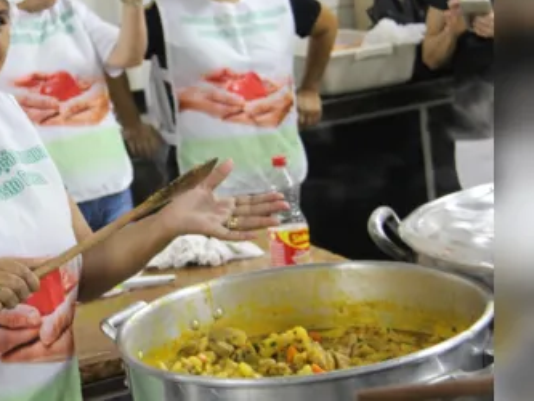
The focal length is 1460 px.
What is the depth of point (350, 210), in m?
2.97
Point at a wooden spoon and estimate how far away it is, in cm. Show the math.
Location: (132, 215)
Opposite edges: (36, 275), (215, 164)
Size in the image = sqrt((215 - 36)^2 + (275 - 164)^2) = 211 px
Actual size: about 34.6 cm
Depth = focal length * actual size / size in the image = 1460 * 34.6 / 211 = 239.4 cm
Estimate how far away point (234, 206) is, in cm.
240.1
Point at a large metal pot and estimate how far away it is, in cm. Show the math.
Location: (443, 233)
Opposite edges: (369, 233), (494, 233)
Size in the image = 494 - 369 = 125 px
Actual size: about 21.2 cm
Depth = focal length * actual size / size in the image = 1460 * 21.2 / 125 = 247.6 cm
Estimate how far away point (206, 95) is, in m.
2.69
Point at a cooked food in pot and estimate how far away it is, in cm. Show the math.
Location: (286, 352)
Opposite edges: (145, 358), (443, 339)
Size in the image = sqrt((443 - 145)^2 + (358 - 339)^2) = 299 px
Actual size: about 48.2 cm
Depth = focal length * actual size / size in the image = 1460 * 48.2 / 299 = 235.4 cm
